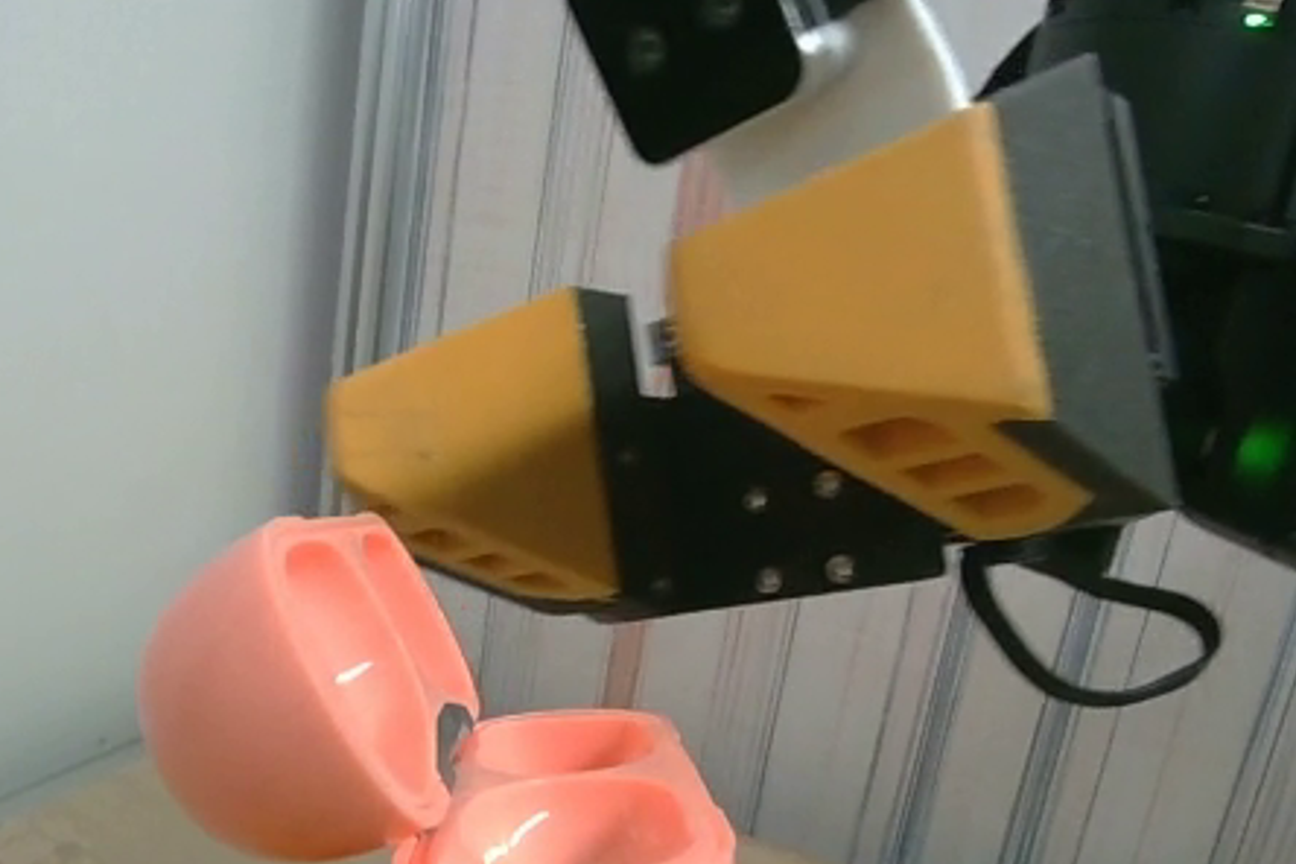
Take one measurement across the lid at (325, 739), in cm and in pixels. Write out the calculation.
Actual span ≈ 2.0 cm
Opposite edges: (230, 550), (378, 845)
Span in the image = √((378 − 230)² + (845 − 550)²) = 330 px
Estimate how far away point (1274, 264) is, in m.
0.238
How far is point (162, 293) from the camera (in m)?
0.786
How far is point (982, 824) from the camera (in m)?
0.757
